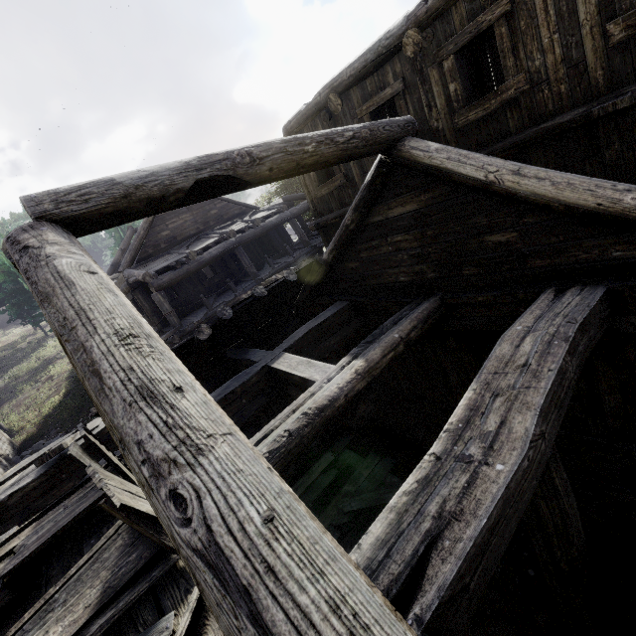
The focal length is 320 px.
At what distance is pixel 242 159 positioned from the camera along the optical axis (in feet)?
11.6

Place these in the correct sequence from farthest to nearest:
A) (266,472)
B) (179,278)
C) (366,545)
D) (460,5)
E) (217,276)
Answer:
(217,276)
(179,278)
(460,5)
(366,545)
(266,472)

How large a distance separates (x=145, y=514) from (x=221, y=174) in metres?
3.17

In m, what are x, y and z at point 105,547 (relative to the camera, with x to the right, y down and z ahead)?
(-1.74, 1.88, 2.61)

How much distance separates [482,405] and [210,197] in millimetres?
3510

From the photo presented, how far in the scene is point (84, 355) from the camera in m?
1.66

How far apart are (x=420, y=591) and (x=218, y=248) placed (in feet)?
49.9

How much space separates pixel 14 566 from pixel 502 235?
649cm

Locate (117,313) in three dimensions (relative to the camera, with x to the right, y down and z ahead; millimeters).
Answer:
(-1173, -26, 1863)

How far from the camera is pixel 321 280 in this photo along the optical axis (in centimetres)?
769

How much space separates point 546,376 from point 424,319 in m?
2.38

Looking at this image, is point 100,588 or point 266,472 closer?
point 266,472

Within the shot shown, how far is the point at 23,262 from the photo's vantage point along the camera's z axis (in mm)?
2250

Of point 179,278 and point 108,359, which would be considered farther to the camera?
point 179,278

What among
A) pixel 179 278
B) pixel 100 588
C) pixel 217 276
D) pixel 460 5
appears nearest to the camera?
pixel 100 588

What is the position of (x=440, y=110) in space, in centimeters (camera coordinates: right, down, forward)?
(252, -425, 653)

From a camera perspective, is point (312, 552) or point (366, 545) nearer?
point (312, 552)

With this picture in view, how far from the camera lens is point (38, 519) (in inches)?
138

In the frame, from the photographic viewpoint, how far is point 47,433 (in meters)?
16.0

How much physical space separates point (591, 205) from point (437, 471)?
330 centimetres

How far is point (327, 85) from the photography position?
25.9 ft

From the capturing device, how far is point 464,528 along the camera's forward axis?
204 cm

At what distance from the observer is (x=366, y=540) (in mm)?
2230
